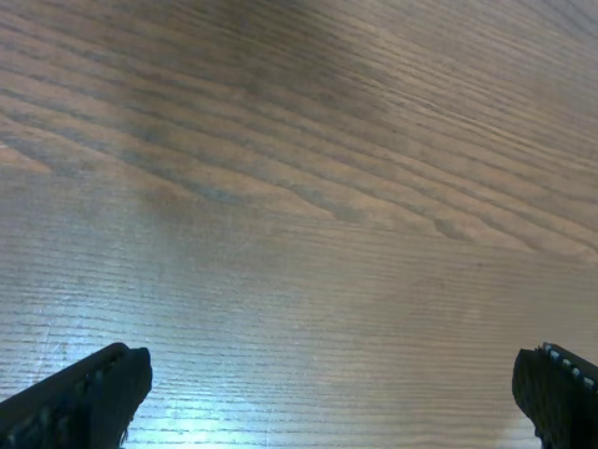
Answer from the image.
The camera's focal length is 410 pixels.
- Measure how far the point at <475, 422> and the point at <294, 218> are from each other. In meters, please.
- It's about 0.220 m.
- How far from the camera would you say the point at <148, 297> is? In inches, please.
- I'd say 9.4 in.
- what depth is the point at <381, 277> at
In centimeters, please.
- Roughly 28.0 cm from the viewpoint.
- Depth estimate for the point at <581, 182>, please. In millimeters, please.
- It's roughly 336 mm from the lens.
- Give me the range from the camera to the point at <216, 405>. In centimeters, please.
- Somewhere near 25.0 cm.
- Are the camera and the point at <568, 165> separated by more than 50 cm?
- no
